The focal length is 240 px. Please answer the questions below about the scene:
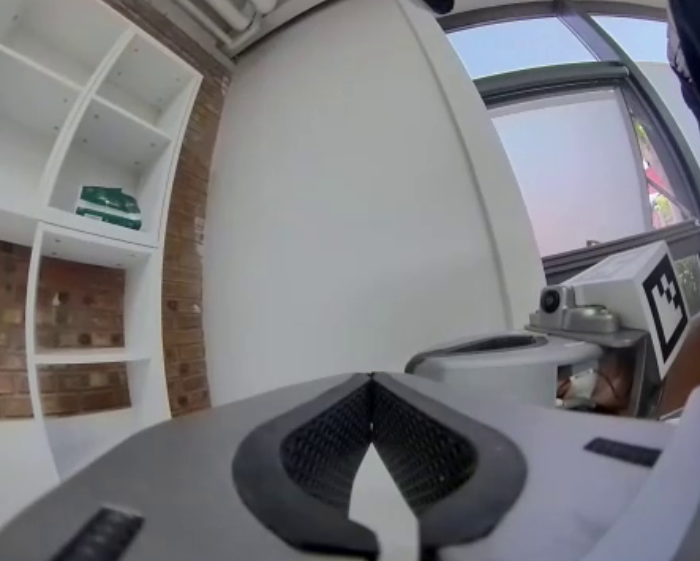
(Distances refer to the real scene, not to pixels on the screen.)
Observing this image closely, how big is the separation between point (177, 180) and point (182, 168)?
7.4cm

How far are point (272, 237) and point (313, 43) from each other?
3.567 ft

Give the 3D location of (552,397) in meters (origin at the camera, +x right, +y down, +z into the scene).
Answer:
(0.095, 0.060, 0.088)

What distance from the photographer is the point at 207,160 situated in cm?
105.8

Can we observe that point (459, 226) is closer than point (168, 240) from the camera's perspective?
Yes

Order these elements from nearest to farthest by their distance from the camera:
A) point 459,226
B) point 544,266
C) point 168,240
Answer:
point 459,226
point 544,266
point 168,240

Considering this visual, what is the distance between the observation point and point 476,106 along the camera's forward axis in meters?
0.540

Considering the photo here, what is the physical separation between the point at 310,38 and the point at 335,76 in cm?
50.6

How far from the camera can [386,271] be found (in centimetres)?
63.2

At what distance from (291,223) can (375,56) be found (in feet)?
2.547

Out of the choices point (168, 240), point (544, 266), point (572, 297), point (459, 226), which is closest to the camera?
point (572, 297)

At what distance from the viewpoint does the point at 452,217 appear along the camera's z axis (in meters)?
0.565

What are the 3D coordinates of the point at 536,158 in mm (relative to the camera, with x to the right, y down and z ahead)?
(792, -503, 758)

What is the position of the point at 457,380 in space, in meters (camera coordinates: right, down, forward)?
(0.052, 0.051, 0.109)

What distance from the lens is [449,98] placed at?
576mm

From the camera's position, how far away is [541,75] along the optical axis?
2.103 feet

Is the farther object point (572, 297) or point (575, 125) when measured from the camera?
point (575, 125)

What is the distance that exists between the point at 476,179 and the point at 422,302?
0.355 meters

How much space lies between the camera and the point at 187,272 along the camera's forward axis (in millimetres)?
930

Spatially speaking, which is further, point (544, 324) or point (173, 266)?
point (173, 266)

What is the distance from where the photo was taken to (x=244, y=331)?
0.848 metres

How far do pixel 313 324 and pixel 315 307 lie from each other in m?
0.052

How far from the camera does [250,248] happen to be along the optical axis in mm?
871
